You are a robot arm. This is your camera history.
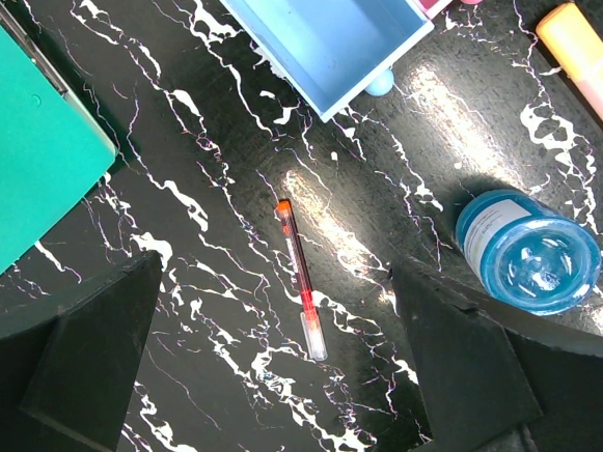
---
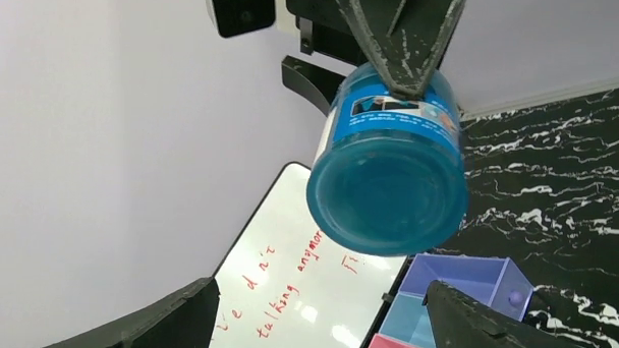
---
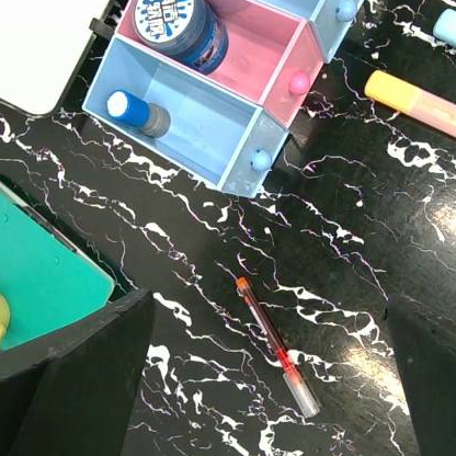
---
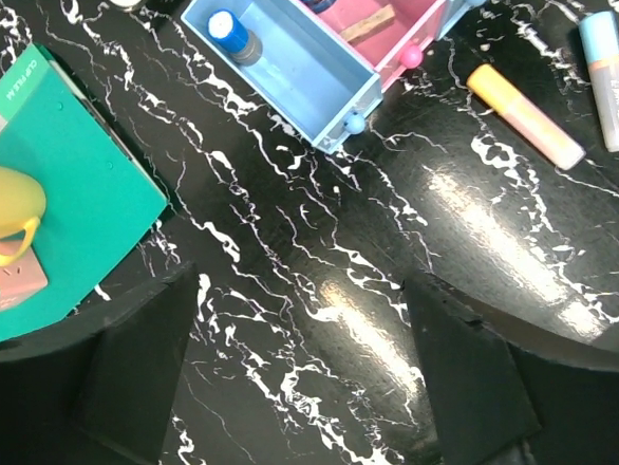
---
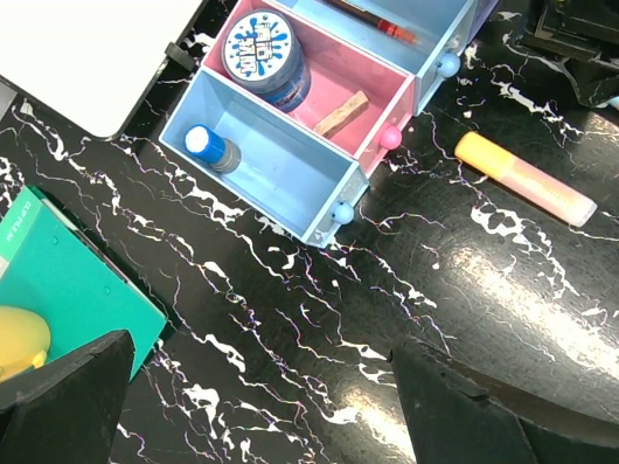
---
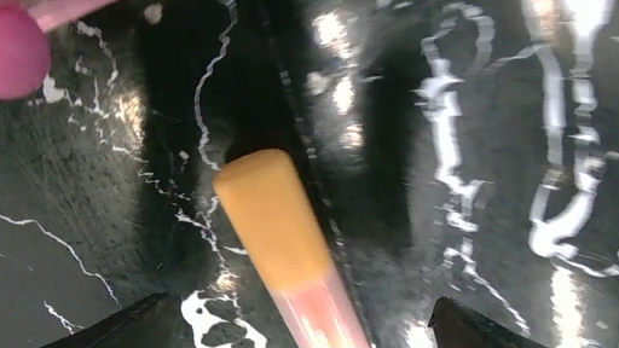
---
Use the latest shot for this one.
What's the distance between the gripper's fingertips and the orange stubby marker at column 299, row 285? The gap is 0.7 cm.
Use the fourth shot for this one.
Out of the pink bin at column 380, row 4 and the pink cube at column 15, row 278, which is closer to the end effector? Pretty sure it's the pink bin.
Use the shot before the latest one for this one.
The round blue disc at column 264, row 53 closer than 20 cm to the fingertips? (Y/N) N
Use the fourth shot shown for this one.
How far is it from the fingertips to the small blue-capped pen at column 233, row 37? Estimated at 27.9 cm.
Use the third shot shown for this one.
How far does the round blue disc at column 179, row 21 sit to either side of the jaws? Probably 8.3 cm to the left.
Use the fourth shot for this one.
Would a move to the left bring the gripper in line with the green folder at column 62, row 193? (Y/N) Y
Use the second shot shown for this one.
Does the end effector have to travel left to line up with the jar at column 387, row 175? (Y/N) N
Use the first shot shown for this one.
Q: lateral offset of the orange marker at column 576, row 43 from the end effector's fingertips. It comes to 18.3 cm to the right.
